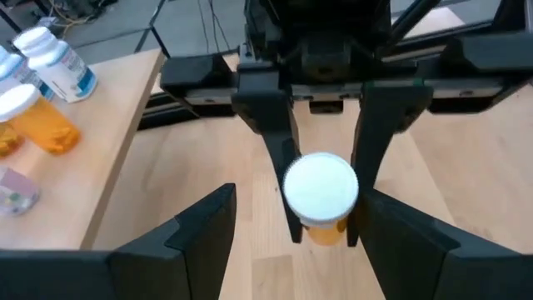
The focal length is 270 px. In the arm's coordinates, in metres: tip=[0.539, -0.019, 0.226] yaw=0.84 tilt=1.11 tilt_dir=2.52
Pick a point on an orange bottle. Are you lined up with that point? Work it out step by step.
Orange bottle: pixel (28, 112)
Going straight down, the gripper lands at: (293, 199)
Error right in the picture ≈ -0.245 m
Error up in the picture ≈ 0.137 m
Picture right, in the arm's axes = (cos(yaw), sin(yaw)) = (cos(0.84), sin(0.84)) = (0.667, 0.745)
Picture up, in the arm's axes = (-sin(yaw), cos(yaw)) = (-0.745, 0.667)
Move = error right * picture right + error up * picture up = -0.245 * (0.667, 0.745) + 0.137 * (-0.745, 0.667) = (-0.265, -0.091) m
New position = tip + move = (0.539, -0.019) + (-0.265, -0.091) = (0.274, -0.110) m
Length of the move = sqrt((-0.265)^2 + (-0.091)^2) = 0.280 m
Lined up (within 0.02 m)? 0.280 >= 0.02, so no
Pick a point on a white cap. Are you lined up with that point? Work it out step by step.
White cap: pixel (321, 184)
Going straight down, the gripper lands at: (293, 199)
Error right in the picture ≈ 0.012 m
Error up in the picture ≈ -0.006 m (measured in the arm's xy plane; from this camera angle, the point appears above the landing spot)
Picture right, in the arm's axes = (cos(yaw), sin(yaw)) = (cos(0.84), sin(0.84)) = (0.667, 0.745)
Picture up, in the arm's axes = (-sin(yaw), cos(yaw)) = (-0.745, 0.667)
Move = error right * picture right + error up * picture up = 0.012 * (0.667, 0.745) + (-0.006) * (-0.745, 0.667) = (0.012, 0.005) m
New position = tip + move = (0.539, -0.019) + (0.012, 0.005) = (0.551, -0.014) m
Length of the move = sqrt(0.012^2 + 0.005^2) = 0.013 m
Lined up (within 0.02 m)? 0.013 < 0.02, so yes
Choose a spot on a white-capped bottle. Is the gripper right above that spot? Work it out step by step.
White-capped bottle: pixel (60, 67)
Going straight down, the gripper lands at: (293, 199)
Error right in the picture ≈ -0.269 m
Error up in the picture ≈ 0.231 m
Picture right, in the arm's axes = (cos(yaw), sin(yaw)) = (cos(0.84), sin(0.84)) = (0.667, 0.745)
Picture up, in the arm's axes = (-sin(yaw), cos(yaw)) = (-0.745, 0.667)
Move = error right * picture right + error up * picture up = -0.269 * (0.667, 0.745) + 0.231 * (-0.745, 0.667) = (-0.352, -0.046) m
New position = tip + move = (0.539, -0.019) + (-0.352, -0.046) = (0.187, -0.065) m
Length of the move = sqrt((-0.352)^2 + (-0.046)^2) = 0.355 m
Lined up (within 0.02 m)? 0.355 >= 0.02, so no
